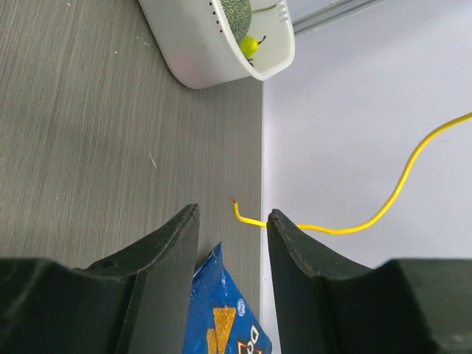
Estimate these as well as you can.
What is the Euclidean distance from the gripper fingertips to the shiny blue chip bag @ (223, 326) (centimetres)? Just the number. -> 39.9
